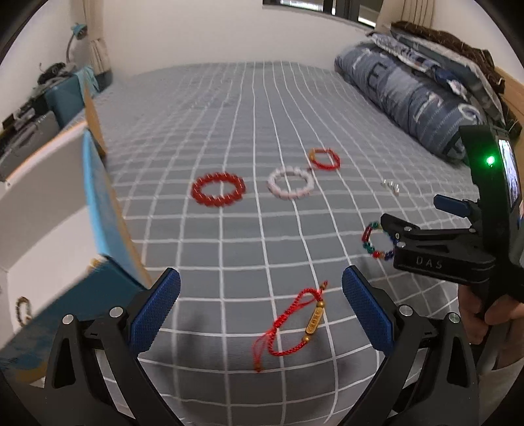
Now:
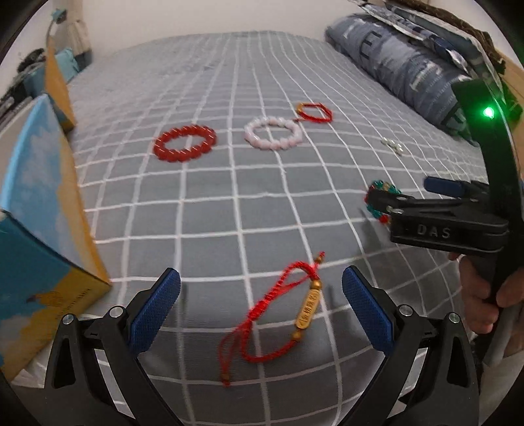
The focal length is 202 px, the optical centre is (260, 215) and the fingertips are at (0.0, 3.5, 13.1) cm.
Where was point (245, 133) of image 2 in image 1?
[268, 183]
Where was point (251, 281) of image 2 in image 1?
[276, 301]
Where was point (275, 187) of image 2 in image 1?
[293, 231]
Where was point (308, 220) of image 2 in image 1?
[316, 257]
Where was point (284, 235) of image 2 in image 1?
[299, 269]
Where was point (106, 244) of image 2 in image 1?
[157, 271]
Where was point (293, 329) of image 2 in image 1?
[304, 334]
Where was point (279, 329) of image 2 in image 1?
[294, 334]
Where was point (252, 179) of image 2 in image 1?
[275, 224]
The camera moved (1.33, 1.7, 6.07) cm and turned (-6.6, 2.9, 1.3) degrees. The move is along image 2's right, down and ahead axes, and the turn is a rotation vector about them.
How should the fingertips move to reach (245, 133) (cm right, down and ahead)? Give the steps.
Same point in image 1: (268, 183)
Lens distortion: too large to triangulate
Depth by eye ≈ 22.5 cm
Right of the camera ≈ -1.7 cm
Down from the camera ≈ -9.6 cm
From the fingertips = (right, down, depth) - fingertips = (-1.7, -9.6, 22.5) - (0.0, 3.5, 13.1) = (-1.7, -13.1, 9.4) cm
Is that point where the fingertips would close? no
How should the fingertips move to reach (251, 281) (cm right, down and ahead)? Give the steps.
Same point in image 1: (276, 301)
Lens distortion: small
With the camera's turn undone = (276, 301) rotated by (6.6, -2.9, -1.3) degrees = (267, 274)
Shift in x = 267 - 251 = 16 px
Pixels from centre = 267 - 260 = 7 px
Depth = (focal length * move right - pixels from centre * move ahead) / shift = (202 * 1.33 - 7 * 6.07) / 16 = (268.66 - 42.49) / 16 = 226.17 / 16 = 14.1 cm
Right of the camera ≈ -0.6 cm
Down from the camera ≈ 4.8 cm
From the fingertips = (right, down, depth) - fingertips = (-0.6, 4.8, 14.1) - (0.0, 3.5, 13.1) = (-0.6, 1.3, 1.0) cm
Is that point where the fingertips would close? maybe
